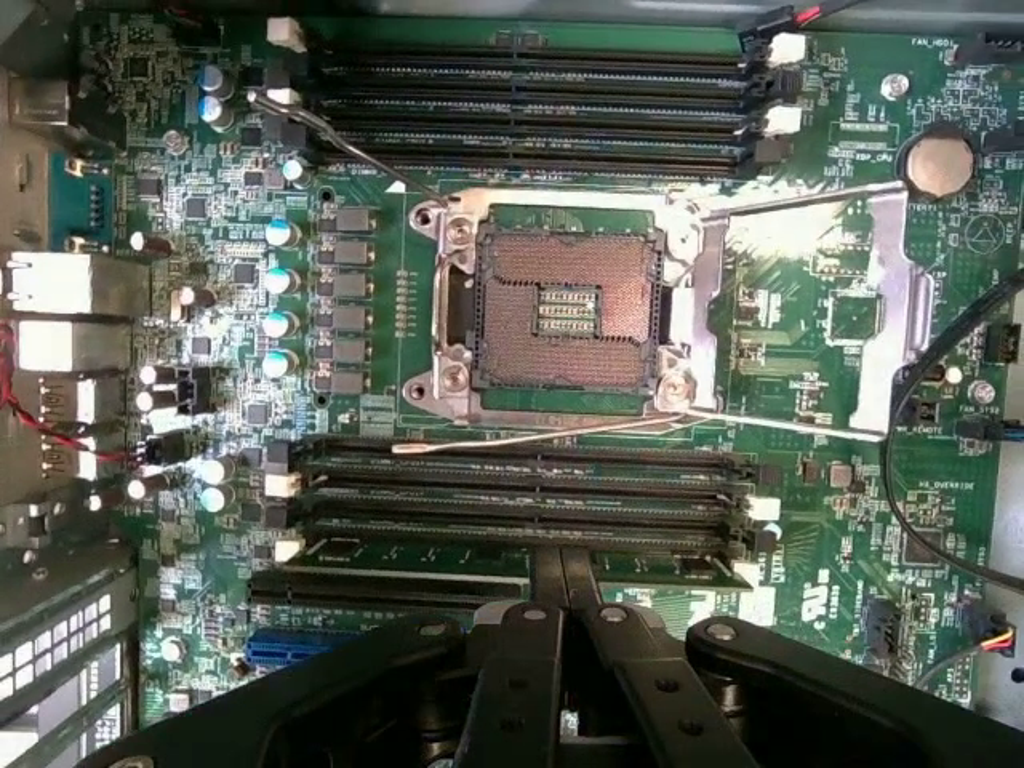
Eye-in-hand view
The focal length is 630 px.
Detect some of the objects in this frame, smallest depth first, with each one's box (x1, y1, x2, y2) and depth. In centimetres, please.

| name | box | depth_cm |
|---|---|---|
| black memory slot | [312, 80, 747, 112] | 19.4 |
| black memory slot | [306, 435, 757, 480] | 19.6 |
| black memory slot | [317, 45, 765, 77] | 19.6 |
| black memory slot | [320, 70, 749, 101] | 19.7 |
| black memory slot | [317, 94, 757, 128] | 19.8 |
| black memory slot | [336, 115, 755, 144] | 19.8 |
| black memory slot | [323, 144, 749, 178] | 19.8 |
| green motherboard | [80, 14, 1024, 725] | 20.1 |
| CPU socket | [403, 189, 722, 427] | 20.1 |
| black memory slot | [302, 491, 742, 531] | 20.3 |
| black memory slot | [248, 568, 522, 611] | 20.4 |
| black memory slot | [304, 445, 754, 488] | 20.4 |
| black memory slot | [314, 466, 739, 510] | 20.4 |
| blue expansion slot | [245, 629, 358, 669] | 20.5 |
| black memory slot | [302, 517, 728, 557] | 20.6 |

